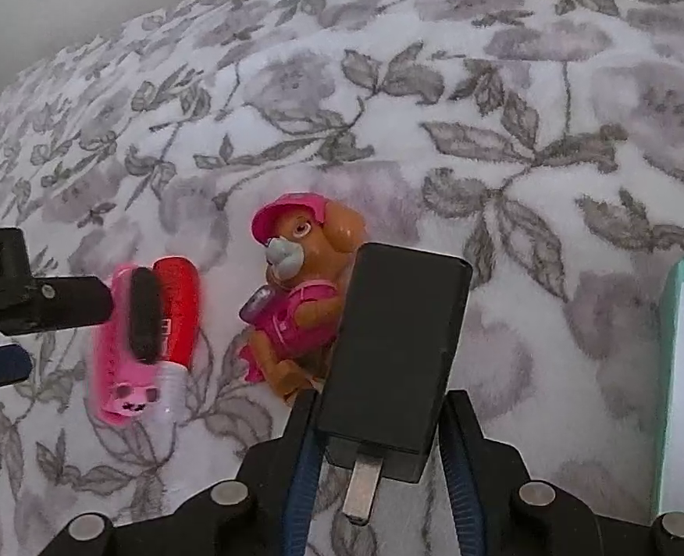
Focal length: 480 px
more remote of the toy pup at <302, 289> and the black plug adapter at <397, 351>: the toy pup
the red-capped tube at <177, 308> observed depth: 200mm
the floral bedspread at <642, 133> depth from viewpoint: 175mm
